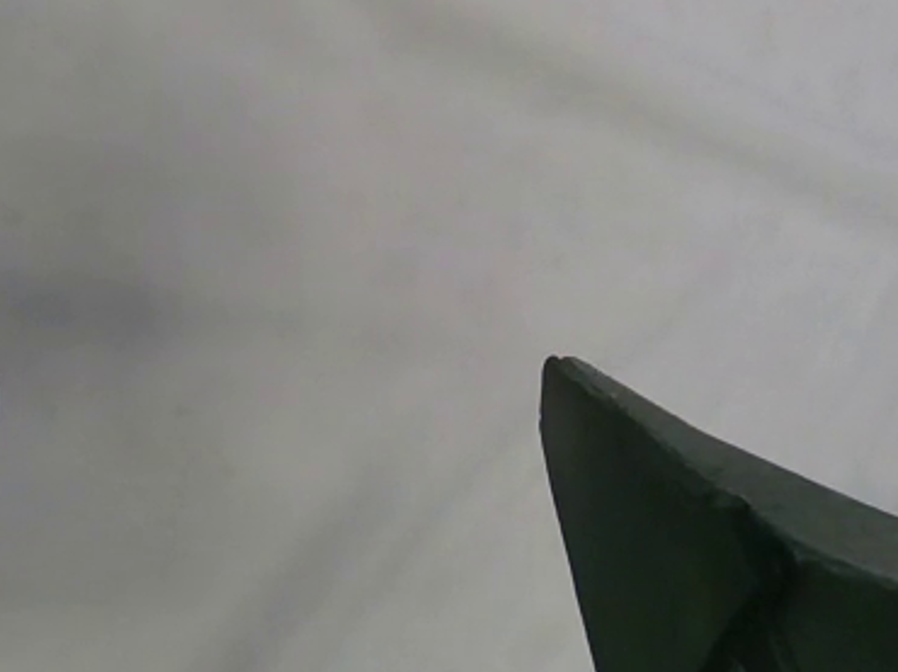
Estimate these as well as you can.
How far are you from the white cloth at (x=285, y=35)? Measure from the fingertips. About 3.7 inches from the white cloth at (x=285, y=35).
